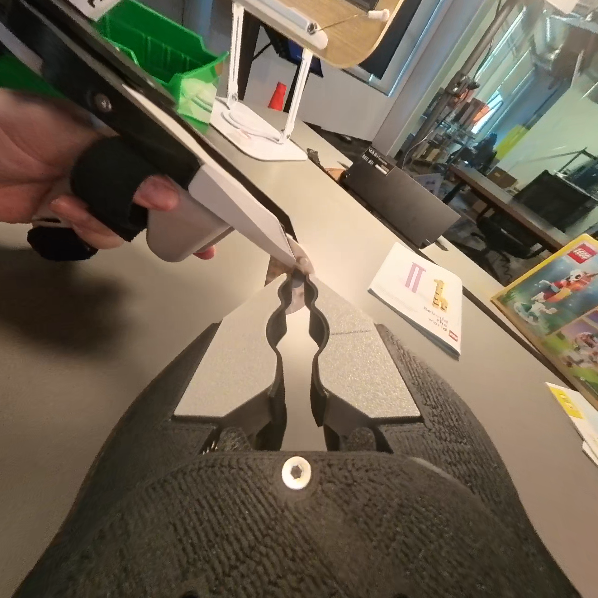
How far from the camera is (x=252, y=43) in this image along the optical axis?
123.9 centimetres

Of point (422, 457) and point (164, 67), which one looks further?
point (164, 67)

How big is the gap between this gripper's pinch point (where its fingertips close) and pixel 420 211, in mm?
470

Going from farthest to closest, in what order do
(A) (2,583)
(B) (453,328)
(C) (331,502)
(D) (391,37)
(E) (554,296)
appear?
(D) (391,37)
(E) (554,296)
(B) (453,328)
(A) (2,583)
(C) (331,502)

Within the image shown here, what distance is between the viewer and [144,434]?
0.061m

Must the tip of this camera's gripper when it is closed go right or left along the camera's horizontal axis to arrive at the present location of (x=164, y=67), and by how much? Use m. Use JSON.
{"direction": "left", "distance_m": 0.180}

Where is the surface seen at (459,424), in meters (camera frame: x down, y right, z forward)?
(0.031, 0.040, 0.062)

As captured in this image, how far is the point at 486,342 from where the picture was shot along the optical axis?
335 millimetres

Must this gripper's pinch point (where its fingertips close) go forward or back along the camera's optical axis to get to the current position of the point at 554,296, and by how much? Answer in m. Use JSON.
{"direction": "forward", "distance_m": 0.210}

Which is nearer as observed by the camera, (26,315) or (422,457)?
(422,457)

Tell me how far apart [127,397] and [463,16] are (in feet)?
18.740

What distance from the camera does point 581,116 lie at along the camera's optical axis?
3.908 meters

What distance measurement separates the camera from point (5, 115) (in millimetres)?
100

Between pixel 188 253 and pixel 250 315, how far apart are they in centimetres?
6.1

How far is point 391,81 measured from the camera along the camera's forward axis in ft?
13.168

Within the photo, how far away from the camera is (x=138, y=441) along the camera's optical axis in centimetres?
5.9

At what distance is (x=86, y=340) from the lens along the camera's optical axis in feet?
0.479

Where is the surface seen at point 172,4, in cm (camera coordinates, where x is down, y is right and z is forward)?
(-226.3, -97.3, 192.8)

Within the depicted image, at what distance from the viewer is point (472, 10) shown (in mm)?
3416

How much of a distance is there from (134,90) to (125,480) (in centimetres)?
14.5

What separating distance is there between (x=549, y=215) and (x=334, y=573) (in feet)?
10.971

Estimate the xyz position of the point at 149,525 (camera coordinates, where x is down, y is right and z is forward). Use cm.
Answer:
(3.9, -2.6, 4.3)

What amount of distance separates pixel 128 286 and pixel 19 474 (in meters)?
0.110

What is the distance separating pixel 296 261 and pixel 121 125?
9.3 cm

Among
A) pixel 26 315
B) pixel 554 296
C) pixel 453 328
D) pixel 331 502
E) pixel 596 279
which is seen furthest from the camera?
pixel 554 296

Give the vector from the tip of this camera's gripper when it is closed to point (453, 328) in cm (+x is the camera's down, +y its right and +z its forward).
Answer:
(5.0, 18.9, 15.4)

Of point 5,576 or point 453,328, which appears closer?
point 5,576
